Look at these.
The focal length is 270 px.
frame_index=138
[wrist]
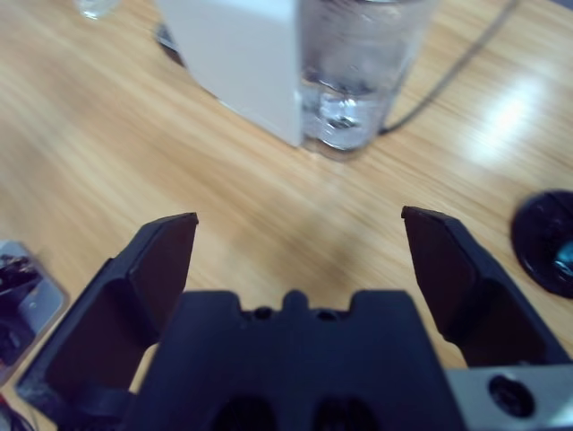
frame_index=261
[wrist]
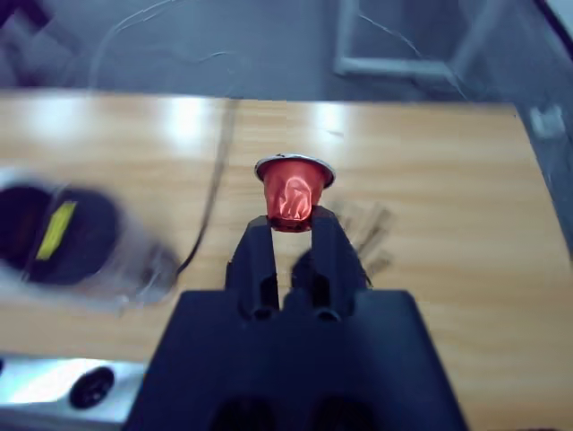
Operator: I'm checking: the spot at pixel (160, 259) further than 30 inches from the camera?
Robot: No.
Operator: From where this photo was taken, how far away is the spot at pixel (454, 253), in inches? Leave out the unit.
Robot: 16.7
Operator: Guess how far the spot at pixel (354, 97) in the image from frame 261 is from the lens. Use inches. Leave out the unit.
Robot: 62.1
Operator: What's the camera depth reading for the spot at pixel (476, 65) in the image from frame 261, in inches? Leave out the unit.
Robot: 68.3
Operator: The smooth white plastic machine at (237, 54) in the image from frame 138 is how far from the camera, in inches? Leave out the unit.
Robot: 9.2
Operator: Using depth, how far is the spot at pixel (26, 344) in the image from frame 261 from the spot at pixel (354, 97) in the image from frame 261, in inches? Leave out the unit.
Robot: 67.2
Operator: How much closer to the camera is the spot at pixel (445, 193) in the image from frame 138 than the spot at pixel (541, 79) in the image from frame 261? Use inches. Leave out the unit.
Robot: 56.6
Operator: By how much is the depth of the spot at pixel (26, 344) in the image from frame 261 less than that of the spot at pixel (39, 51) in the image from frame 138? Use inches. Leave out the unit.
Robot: 2.3
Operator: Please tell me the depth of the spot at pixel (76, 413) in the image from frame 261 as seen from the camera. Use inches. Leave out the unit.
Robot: 12.1
